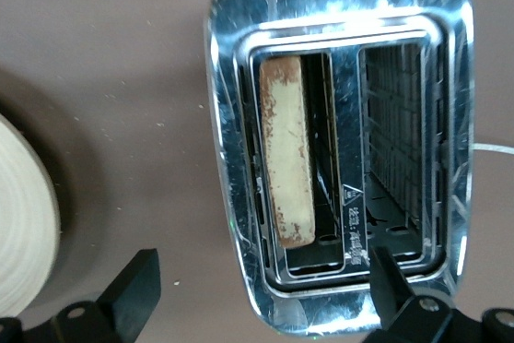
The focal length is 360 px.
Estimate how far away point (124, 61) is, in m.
0.360
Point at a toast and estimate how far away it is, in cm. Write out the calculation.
Location: (286, 151)
Endpoints: (277, 57), (295, 247)
Apparent size = sqrt((295 - 277)**2 + (247 - 57)**2) = 191 px
Real size ~ 11.7 cm
Depth = focal length * real size / apparent size = 360 * 11.7 / 191 = 22.1 cm
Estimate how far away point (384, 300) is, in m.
0.125
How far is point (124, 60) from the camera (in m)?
0.360
